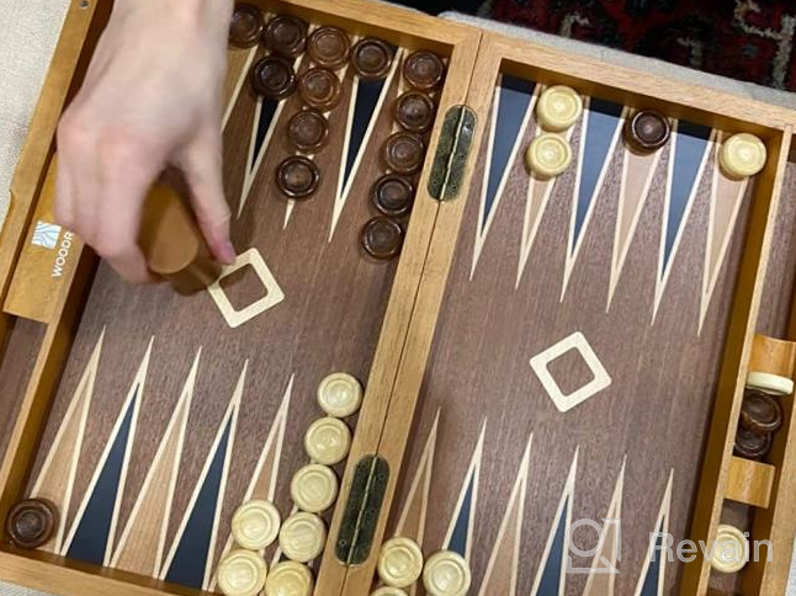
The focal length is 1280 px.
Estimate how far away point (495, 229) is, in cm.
76.0
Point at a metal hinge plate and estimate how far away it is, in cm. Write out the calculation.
Pixel: (362, 511)
Endpoints: (349, 564), (376, 456)
Size in pixels = √((376 - 349)² + (564 - 456)²) = 111 px
True size ≈ 6.1 cm
Distance from the camera = focal length · true size / size in pixels = 1280 · 6.1 / 111 = 70.3 cm
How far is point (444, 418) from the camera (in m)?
0.745
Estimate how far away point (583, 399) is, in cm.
74.9
